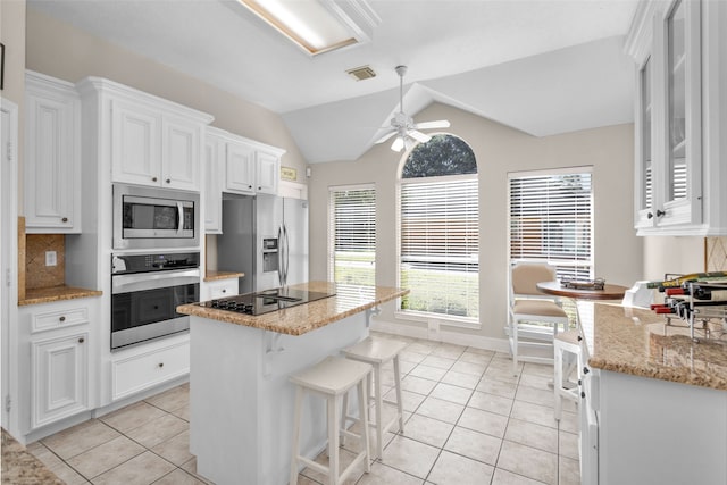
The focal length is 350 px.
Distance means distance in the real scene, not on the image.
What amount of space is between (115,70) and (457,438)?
13.5 feet

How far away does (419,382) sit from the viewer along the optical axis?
3.34 metres

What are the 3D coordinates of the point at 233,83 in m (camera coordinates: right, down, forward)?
(-1.45, -1.78, 3.93)

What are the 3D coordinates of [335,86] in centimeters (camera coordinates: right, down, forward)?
(-31, -174, 392)

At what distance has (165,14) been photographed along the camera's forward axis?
271cm

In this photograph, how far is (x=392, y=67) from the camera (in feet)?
11.4

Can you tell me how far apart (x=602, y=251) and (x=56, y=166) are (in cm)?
492

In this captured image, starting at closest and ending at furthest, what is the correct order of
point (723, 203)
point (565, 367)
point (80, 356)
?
point (723, 203) → point (80, 356) → point (565, 367)

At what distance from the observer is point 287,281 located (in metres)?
4.46

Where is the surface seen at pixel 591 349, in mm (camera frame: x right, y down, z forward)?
(846, 397, 1307)

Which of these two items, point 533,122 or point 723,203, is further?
point 533,122

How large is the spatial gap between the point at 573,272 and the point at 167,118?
14.2ft

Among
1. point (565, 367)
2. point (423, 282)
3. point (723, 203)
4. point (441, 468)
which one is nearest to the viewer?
point (723, 203)

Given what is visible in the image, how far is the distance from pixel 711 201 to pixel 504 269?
302 centimetres

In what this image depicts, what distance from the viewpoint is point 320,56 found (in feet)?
9.63

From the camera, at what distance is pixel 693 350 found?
1.28 meters

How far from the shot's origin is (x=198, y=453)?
78.8 inches

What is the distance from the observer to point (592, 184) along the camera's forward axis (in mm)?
3730

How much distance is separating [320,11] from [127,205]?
6.70 ft

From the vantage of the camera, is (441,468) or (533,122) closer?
(441,468)

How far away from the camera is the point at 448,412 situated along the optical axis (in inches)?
109

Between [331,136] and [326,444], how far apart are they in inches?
150

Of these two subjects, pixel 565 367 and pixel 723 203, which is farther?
pixel 565 367
